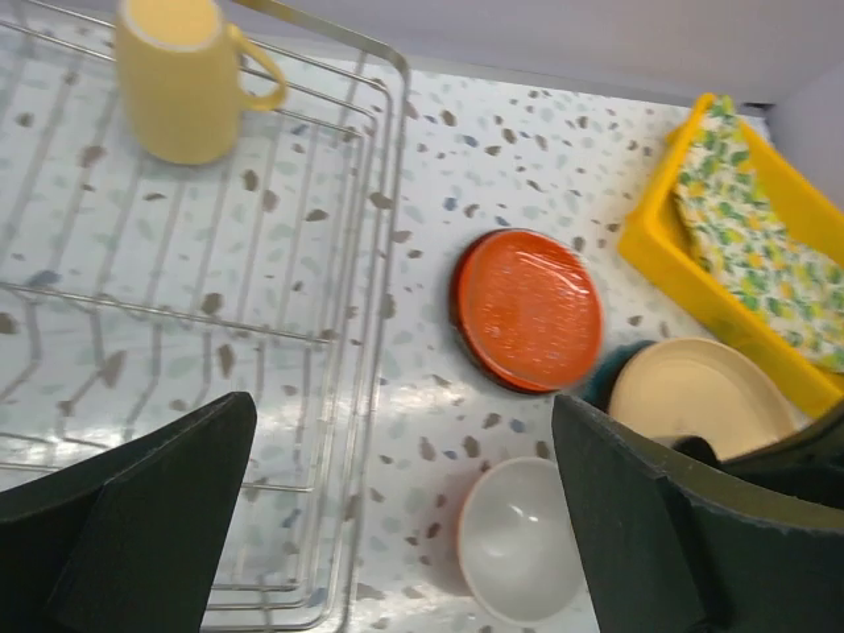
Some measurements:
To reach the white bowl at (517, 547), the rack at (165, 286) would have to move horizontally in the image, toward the right.
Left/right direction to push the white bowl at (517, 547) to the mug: left.
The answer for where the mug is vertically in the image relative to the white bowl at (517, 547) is up.
